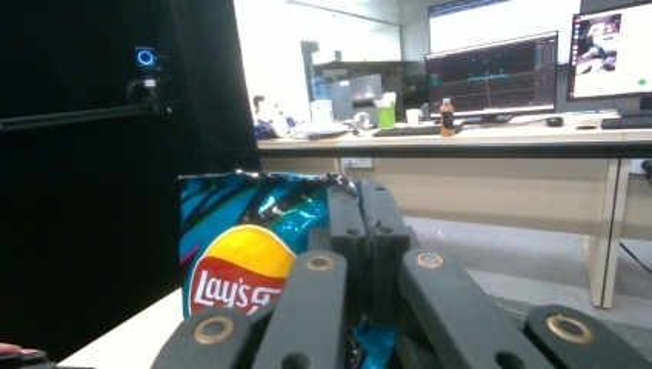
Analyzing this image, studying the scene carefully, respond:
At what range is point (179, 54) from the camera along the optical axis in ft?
4.668

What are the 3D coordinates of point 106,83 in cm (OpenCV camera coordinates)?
(-85.5, -39.6, 129.7)

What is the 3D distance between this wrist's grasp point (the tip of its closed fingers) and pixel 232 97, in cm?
144.5

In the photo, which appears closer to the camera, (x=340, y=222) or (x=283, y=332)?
(x=283, y=332)

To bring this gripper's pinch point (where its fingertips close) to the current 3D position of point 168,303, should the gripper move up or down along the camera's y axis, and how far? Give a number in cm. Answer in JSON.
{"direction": "down", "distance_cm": 23.7}

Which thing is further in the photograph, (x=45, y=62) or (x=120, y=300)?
(x=120, y=300)

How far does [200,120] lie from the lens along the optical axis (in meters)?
1.515

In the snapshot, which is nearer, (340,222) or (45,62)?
(340,222)

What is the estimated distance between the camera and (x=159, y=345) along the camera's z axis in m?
0.568

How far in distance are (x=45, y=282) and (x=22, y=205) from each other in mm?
282

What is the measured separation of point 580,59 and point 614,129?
1.373 feet

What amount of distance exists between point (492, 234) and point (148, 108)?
6.707ft

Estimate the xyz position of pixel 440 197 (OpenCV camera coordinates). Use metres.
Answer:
(0.550, 0.060, 1.603)

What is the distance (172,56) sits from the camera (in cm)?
144.2

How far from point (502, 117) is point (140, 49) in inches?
66.22

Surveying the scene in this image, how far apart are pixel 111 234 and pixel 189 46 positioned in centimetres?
84.3

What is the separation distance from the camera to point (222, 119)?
150.7cm

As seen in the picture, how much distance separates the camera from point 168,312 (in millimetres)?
652

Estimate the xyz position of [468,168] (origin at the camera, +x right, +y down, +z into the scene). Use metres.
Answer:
(0.637, -0.075, 1.494)

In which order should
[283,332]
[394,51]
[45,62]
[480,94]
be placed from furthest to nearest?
[394,51]
[480,94]
[45,62]
[283,332]

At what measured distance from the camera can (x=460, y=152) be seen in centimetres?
107.7

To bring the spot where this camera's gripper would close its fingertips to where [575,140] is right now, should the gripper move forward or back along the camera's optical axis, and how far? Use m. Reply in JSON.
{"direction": "forward", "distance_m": 0.805}

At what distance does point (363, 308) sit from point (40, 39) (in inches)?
59.88

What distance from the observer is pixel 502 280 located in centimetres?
166.2

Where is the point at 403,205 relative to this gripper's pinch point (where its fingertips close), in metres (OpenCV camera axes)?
(0.390, 0.097, 1.603)

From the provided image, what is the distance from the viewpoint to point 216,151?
1.579m

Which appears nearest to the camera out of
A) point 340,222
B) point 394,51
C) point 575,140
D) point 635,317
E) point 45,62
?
point 340,222
